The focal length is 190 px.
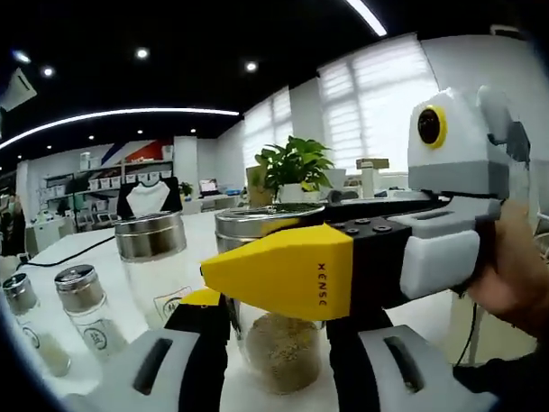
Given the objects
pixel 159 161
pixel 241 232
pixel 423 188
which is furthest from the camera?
pixel 159 161

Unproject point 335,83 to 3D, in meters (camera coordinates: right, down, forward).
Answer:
(0.877, -1.773, 2.233)

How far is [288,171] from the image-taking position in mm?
886

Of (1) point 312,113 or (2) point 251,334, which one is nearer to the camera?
(2) point 251,334

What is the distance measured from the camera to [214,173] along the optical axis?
534.3 centimetres

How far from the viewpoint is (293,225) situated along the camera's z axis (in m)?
0.071

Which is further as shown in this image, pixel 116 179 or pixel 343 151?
pixel 116 179

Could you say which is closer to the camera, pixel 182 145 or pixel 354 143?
pixel 354 143

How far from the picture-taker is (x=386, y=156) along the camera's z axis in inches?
75.83

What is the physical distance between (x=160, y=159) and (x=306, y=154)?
192.79 inches

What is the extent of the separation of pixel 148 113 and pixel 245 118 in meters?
2.475

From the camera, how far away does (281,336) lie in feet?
0.243

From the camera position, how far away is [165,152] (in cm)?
432.5

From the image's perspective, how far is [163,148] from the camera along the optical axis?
4.278 meters

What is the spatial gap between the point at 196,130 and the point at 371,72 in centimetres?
466.7

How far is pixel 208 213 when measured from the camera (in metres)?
1.106

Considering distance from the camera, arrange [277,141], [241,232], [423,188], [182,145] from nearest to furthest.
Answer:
[241,232], [423,188], [277,141], [182,145]

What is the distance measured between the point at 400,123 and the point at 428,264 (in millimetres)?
2379

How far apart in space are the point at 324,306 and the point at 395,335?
42 millimetres

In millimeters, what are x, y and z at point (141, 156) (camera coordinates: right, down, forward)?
(-3594, -1313, 4066)

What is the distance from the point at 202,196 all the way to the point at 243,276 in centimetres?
337.1

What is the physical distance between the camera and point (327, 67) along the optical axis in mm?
2256

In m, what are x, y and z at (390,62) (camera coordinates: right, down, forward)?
(1.437, -1.788, 1.520)
